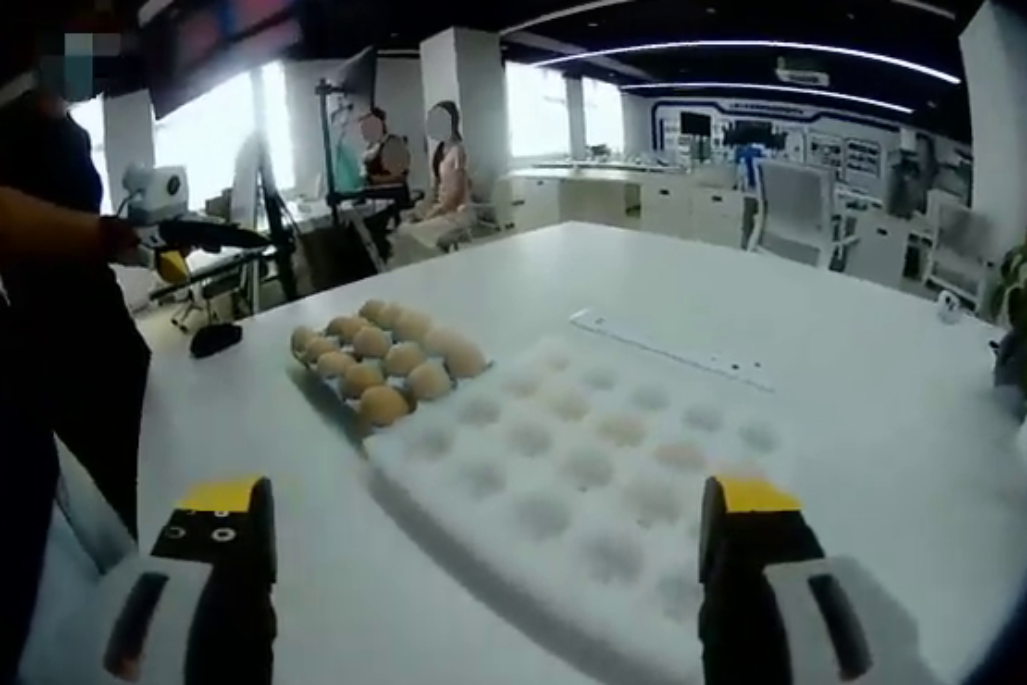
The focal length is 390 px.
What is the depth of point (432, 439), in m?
0.28
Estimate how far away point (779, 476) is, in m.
0.20
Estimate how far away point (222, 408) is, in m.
0.36
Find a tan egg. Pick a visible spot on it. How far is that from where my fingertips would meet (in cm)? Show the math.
Where the fingertips would meet: pixel (518, 459), depth ≈ 12.8 cm
Tan egg: pixel (383, 404), depth ≈ 29.8 cm
Ahead = object depth - fingertip depth = 29.8 - 12.8 = 17.0 cm
Right of the fingertips ≈ -9.3 cm
Down from the fingertips ≈ 2.8 cm
Total distance = √(ahead² + right² + down²) = √(17.0² + (-9.3)² + 2.8²) = 19.6 cm
